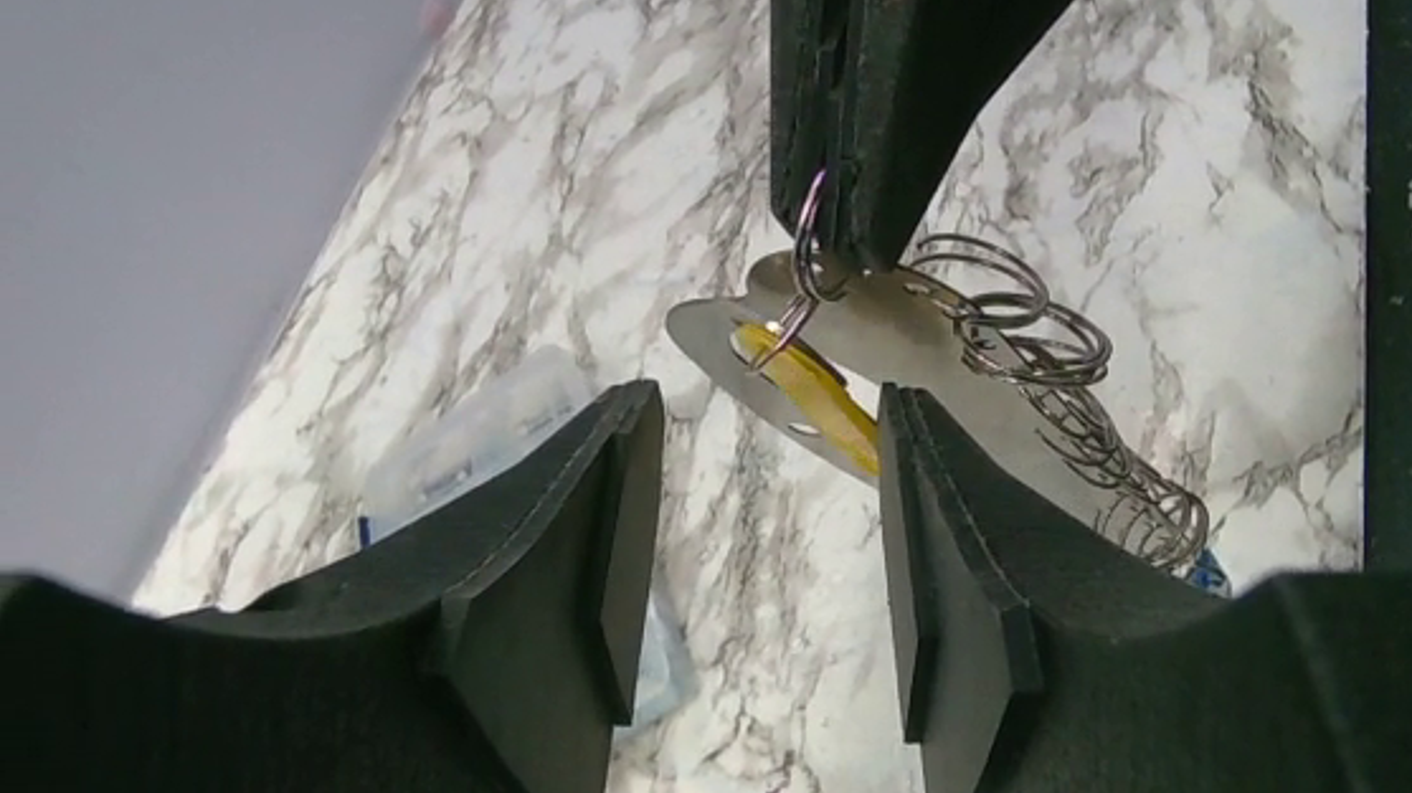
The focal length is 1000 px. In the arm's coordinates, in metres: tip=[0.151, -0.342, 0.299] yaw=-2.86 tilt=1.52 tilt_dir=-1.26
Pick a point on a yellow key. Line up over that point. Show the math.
Yellow key: at (792, 373)
Where the gripper would land: (1133, 765)
Gap right in the picture ≈ 0.000 m
Gap up in the picture ≈ 0.011 m
Picture right, in the arm's axes = (cos(yaw), sin(yaw)) = (cos(-2.86), sin(-2.86)) = (-0.961, -0.278)
Picture up, in the arm's axes = (-sin(yaw), cos(yaw)) = (0.278, -0.961)
Move = gap right × picture right + gap up × picture up = 0.000 × (-0.961, -0.278) + 0.011 × (0.278, -0.961) = (0.003, -0.011) m
Goal = tip + move = (0.151, -0.342) + (0.003, -0.011) = (0.154, -0.353) m
Distance to move = √(0.003² + (-0.011)²) = 0.011 m
Lined up to begin with (within 0.02 m)? 0.011 < 0.02, so yes
